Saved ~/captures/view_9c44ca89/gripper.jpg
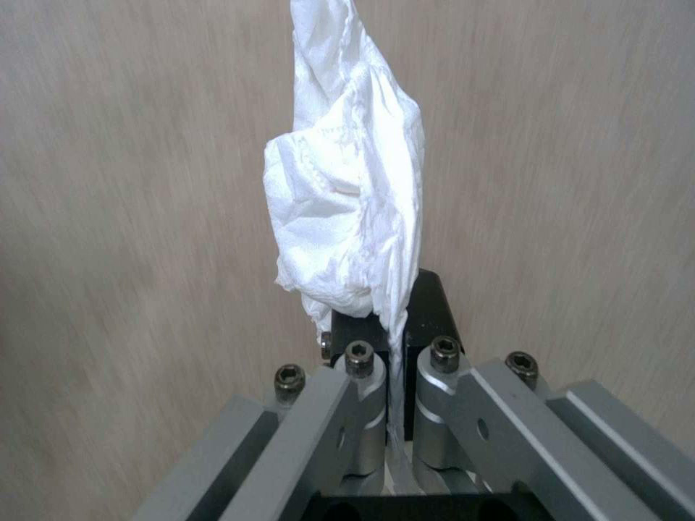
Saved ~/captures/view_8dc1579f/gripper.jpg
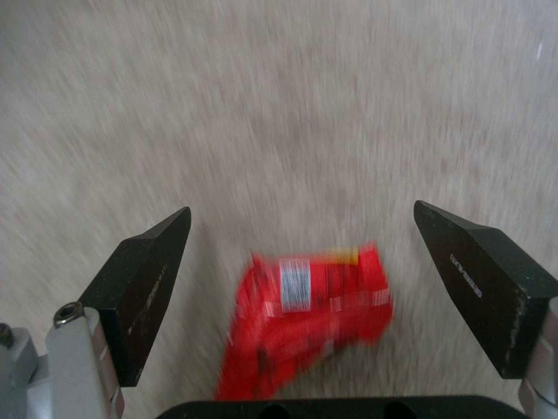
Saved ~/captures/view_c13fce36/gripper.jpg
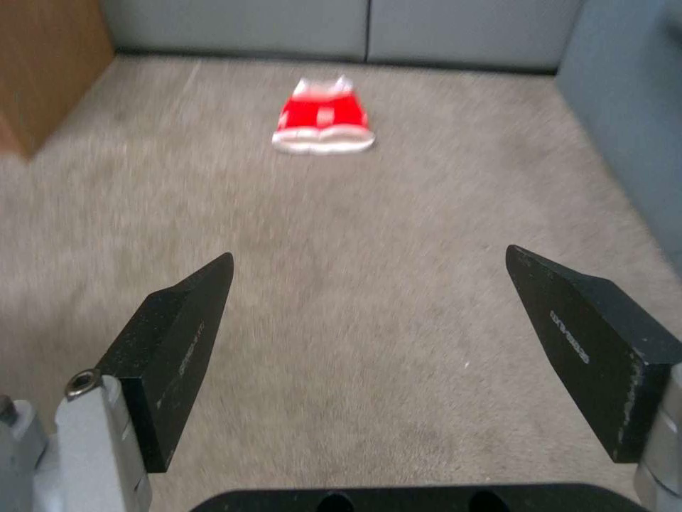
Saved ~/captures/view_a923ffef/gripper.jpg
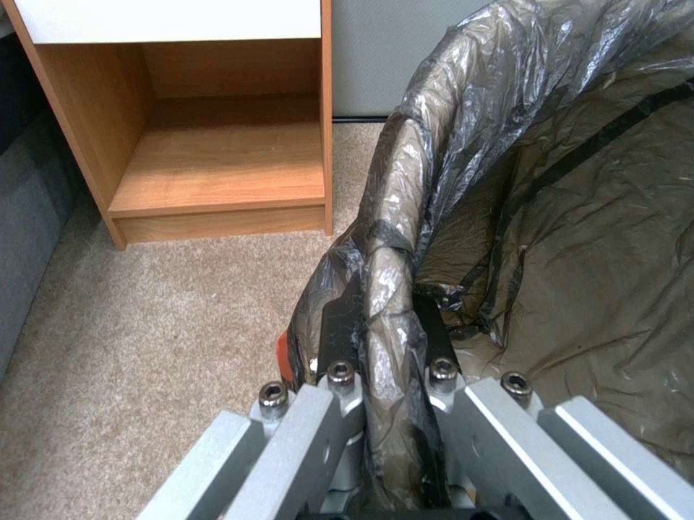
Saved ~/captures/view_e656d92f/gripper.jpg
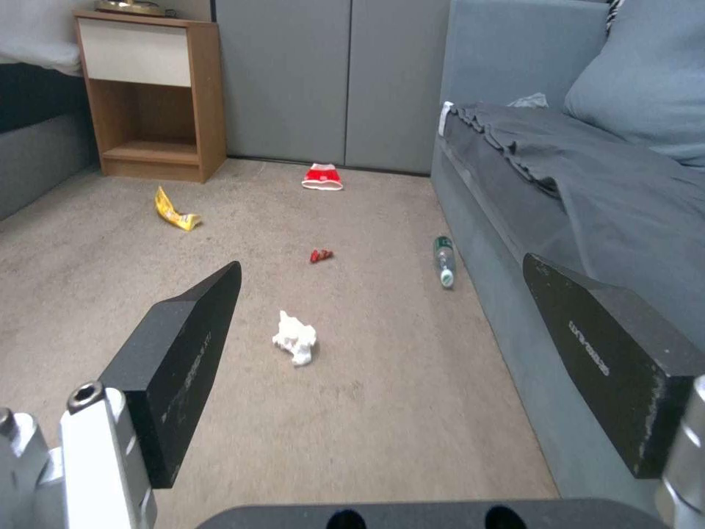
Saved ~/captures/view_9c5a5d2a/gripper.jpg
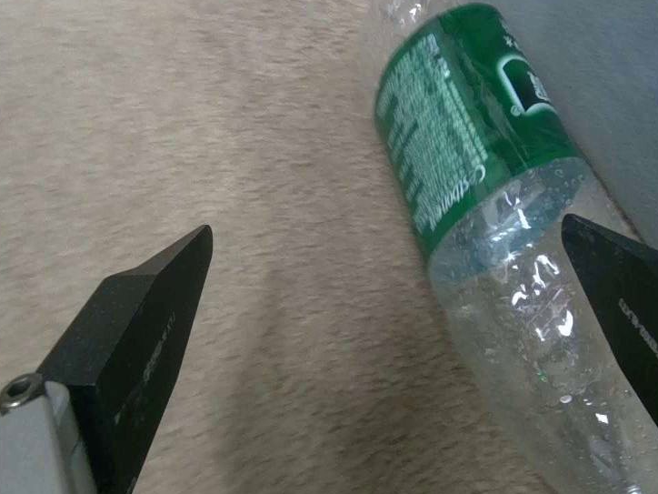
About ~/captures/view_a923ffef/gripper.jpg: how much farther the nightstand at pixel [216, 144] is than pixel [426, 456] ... 21.9 inches
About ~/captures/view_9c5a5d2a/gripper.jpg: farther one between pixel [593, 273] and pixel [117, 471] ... pixel [593, 273]
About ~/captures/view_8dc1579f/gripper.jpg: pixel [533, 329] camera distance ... 3.0 inches
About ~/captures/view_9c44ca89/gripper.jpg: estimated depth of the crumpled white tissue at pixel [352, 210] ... 4.9 inches
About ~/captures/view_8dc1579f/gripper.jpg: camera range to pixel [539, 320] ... 3.0 inches
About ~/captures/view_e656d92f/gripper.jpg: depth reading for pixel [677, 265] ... 14.8 inches
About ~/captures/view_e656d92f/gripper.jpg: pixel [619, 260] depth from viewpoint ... 16.2 inches
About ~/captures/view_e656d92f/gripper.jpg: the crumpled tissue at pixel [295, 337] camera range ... 26.9 inches
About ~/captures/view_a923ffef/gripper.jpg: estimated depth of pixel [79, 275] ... 21.8 inches
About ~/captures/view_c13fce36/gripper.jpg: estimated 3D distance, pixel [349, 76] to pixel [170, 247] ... 17.3 inches
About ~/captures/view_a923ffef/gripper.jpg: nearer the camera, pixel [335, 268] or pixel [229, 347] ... pixel [335, 268]
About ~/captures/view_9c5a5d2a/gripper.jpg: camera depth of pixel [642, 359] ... 3.9 inches
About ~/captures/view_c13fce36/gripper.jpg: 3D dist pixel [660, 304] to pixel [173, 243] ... 24.2 inches
